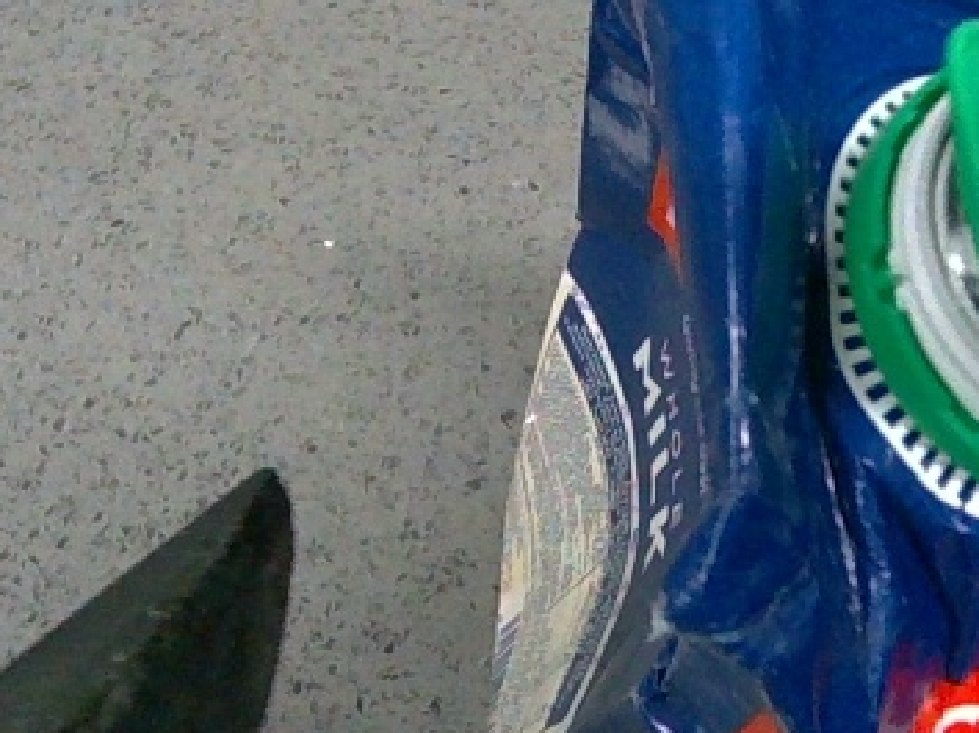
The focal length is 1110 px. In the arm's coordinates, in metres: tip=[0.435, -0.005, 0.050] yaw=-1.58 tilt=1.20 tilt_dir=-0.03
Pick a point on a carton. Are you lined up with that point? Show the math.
Carton: at (972, 468)
Going straight down, the gripper lands at: (722, 516)
Gap right in the picture ≈ 0.009 m
Gap up in the picture ≈ -0.015 m, ignoring height (the point only appears above the landing spot because of the viewpoint)
Picture right, in the arm's axes = (cos(yaw), sin(yaw)) = (cos(-1.58), sin(-1.58)) = (-0.009, -1.000)
Picture up, in the arm's axes = (-sin(yaw), cos(yaw)) = (1.000, -0.009)
Move = gap right · picture right + gap up · picture up = 0.009 · (-0.009, -1.000) + (-0.015) · (1.000, -0.009) = (-0.015, -0.009) m
New position = tip + move = (0.435, -0.005) + (-0.015, -0.009) = (0.420, -0.014) m
Length of the move = √((-0.015)² + (-0.009)²) = 0.017 m
Lined up (within 0.02 m)? 0.017 < 0.02, so yes
